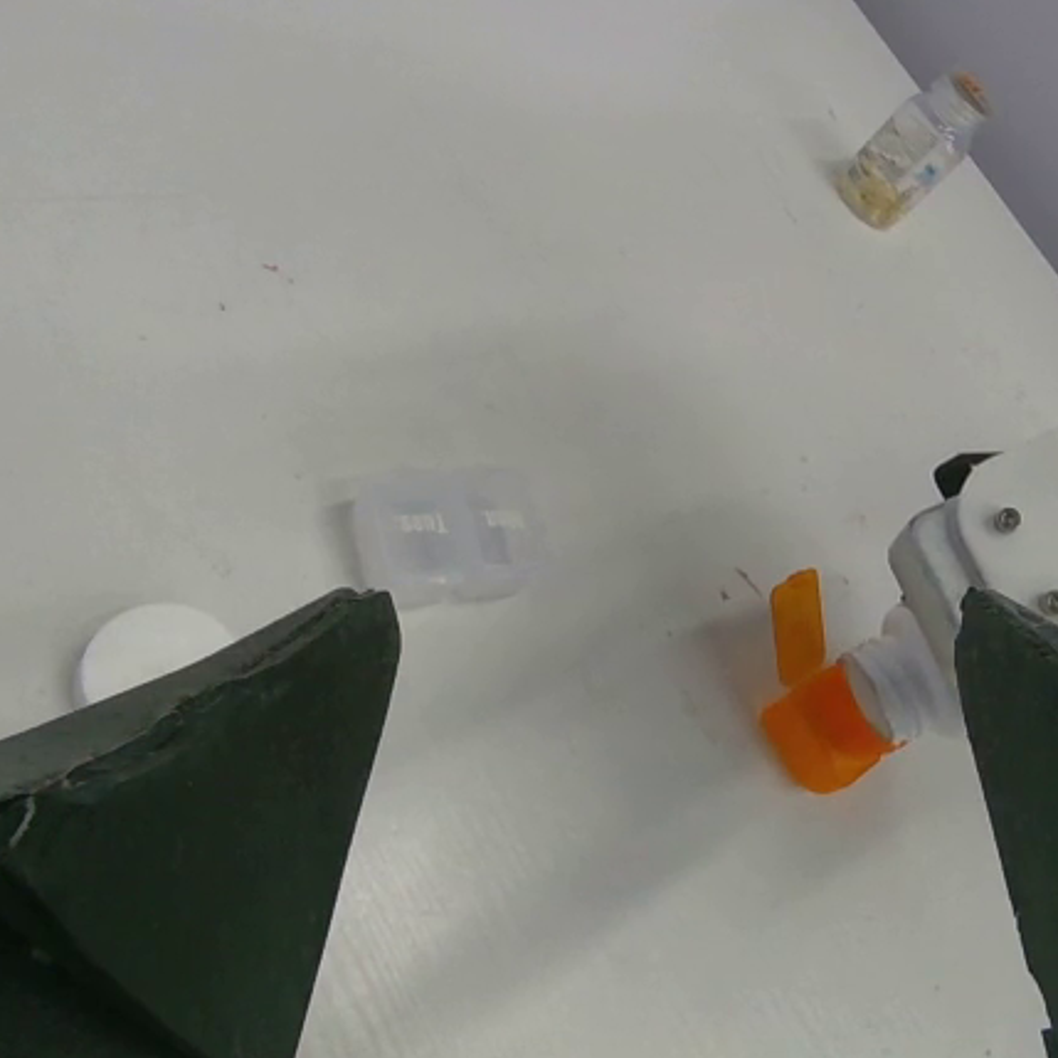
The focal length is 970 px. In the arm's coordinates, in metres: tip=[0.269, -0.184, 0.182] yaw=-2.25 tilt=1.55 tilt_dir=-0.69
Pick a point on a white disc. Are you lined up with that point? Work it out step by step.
White disc: at (144, 644)
Where the gripper would land if it went straight down: (347, 882)
Offset right in the image ≈ -0.068 m
Offset up in the image ≈ 0.049 m
Image right, in the arm's axes = (cos(yaw), sin(yaw)) = (cos(-2.25), sin(-2.25)) = (-0.628, -0.778)
Image up, in the arm's axes = (-sin(yaw), cos(yaw)) = (0.778, -0.628)
Move = offset right × image right + offset up × image up = -0.068 × (-0.628, -0.778) + 0.049 × (0.778, -0.628) = (0.081, 0.022) m
Target = tip + move = (0.269, -0.184) + (0.081, 0.022) = (0.350, -0.162) m
Length of the move = √(0.081² + 0.022²) = 0.084 m
Lined up (within 0.02 m)? 0.084 ≥ 0.02, so no
